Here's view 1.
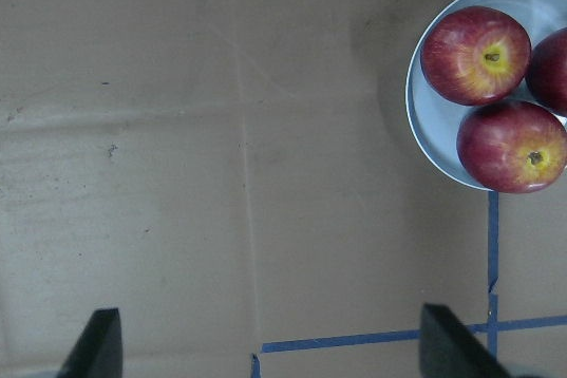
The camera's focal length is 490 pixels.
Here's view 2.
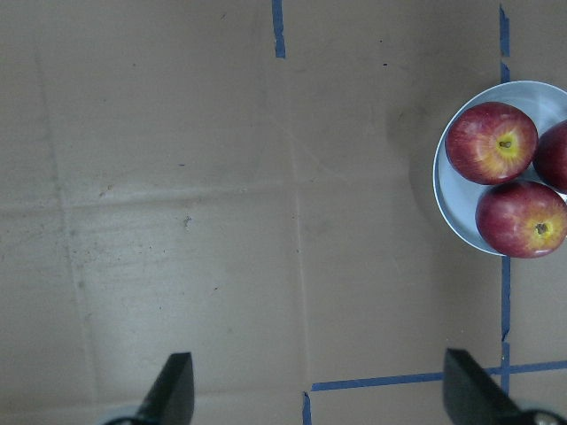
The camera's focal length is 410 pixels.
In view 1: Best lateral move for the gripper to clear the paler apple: left.
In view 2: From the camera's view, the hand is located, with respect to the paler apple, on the left.
